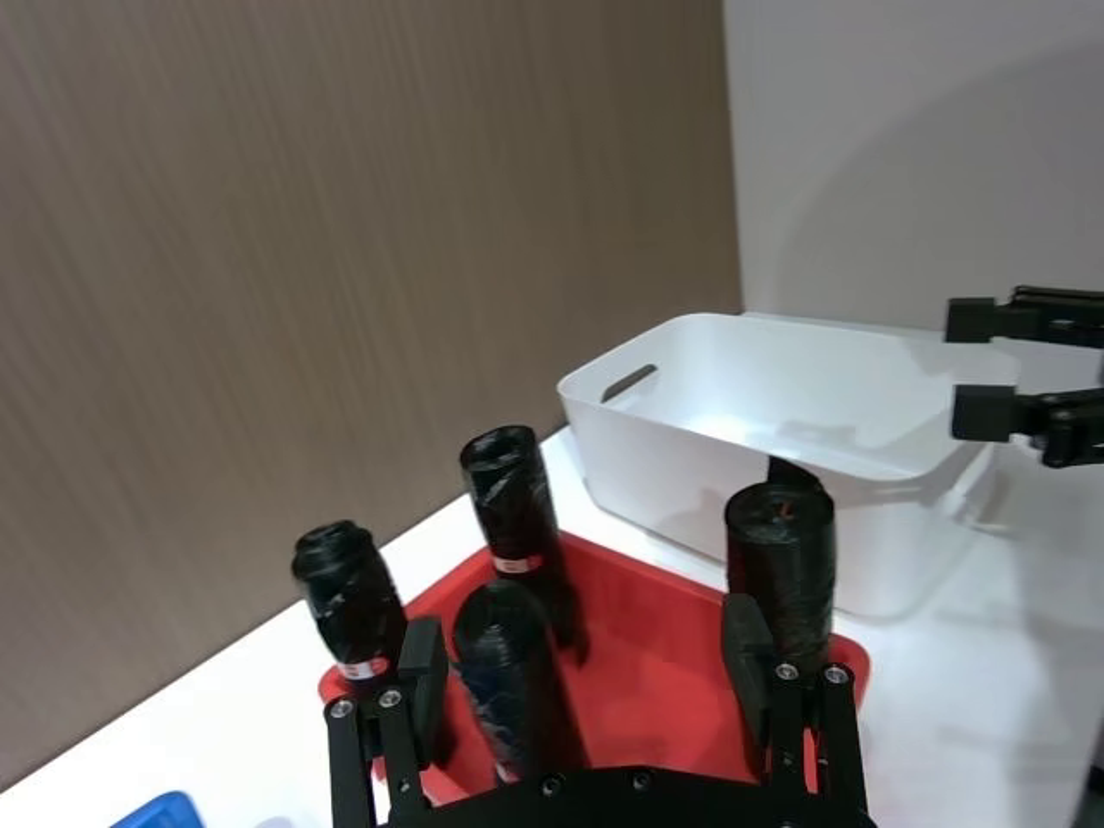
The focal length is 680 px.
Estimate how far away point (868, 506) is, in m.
0.375
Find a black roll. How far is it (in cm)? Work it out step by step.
Pixel: (508, 668)
Opposite edges: (470, 694), (557, 668)
Size in pixels = √((557 - 470)² + (694 - 668)²) = 91 px
Physical size ≈ 3.4 cm
Distance = focal length · physical size / size in pixels = 680 · 3.4 / 91 = 25.4 cm
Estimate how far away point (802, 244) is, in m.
0.861
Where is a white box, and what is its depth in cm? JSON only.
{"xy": [837, 414], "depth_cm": 59.2}
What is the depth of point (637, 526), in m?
0.562
